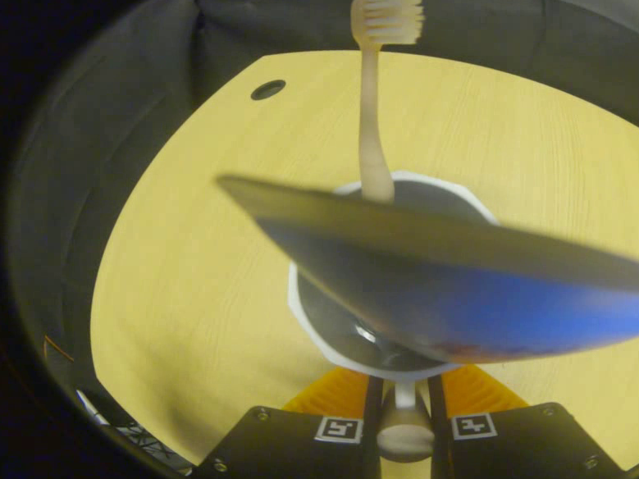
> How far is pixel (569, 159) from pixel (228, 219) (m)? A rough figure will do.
0.34 metres
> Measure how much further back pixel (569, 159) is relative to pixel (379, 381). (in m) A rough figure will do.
0.07 metres
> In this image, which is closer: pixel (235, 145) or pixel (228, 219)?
Pixel (228, 219)
